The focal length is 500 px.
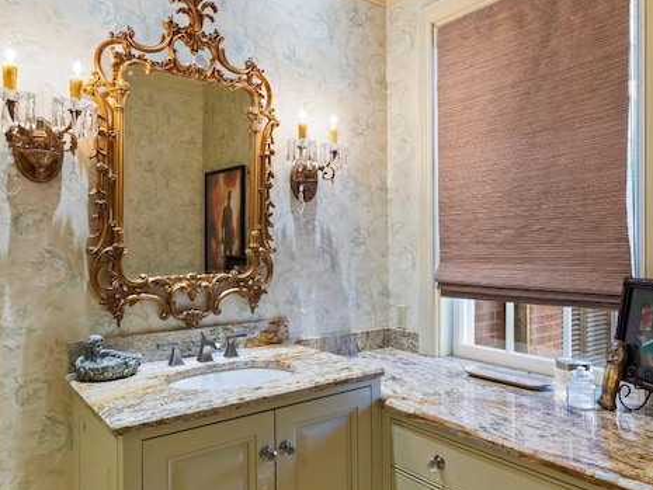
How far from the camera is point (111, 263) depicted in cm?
161

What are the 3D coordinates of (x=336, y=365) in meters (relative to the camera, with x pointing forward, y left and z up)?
(1.65, -0.03, -0.40)

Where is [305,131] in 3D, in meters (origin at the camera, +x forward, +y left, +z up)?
(1.99, 0.08, 0.45)

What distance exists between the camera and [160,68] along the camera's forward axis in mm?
1702

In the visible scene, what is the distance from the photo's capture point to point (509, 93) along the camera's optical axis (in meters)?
1.82

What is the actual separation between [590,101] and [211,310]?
1469 millimetres

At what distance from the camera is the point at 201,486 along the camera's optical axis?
124 cm

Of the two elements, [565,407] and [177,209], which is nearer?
[565,407]

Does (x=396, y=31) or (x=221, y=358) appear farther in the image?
(x=396, y=31)

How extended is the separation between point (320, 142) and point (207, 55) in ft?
1.83

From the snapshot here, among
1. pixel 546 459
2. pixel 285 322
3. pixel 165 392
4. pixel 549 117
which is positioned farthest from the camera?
pixel 285 322

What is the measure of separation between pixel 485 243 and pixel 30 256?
153 centimetres

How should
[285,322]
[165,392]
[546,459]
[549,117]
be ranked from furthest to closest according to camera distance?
[285,322] > [549,117] > [165,392] > [546,459]

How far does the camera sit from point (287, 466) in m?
1.39

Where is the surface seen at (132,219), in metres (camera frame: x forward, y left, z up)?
(1.66, 0.63, 0.08)

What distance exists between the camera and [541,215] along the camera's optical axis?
1.70m

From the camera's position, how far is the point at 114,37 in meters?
1.62

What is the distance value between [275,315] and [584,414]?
3.70 ft

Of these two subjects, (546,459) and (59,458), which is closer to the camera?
(546,459)

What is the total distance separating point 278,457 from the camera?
53.9 inches

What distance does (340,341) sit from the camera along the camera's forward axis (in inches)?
84.6

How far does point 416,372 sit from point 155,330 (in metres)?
0.96

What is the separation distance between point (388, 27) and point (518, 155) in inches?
39.2
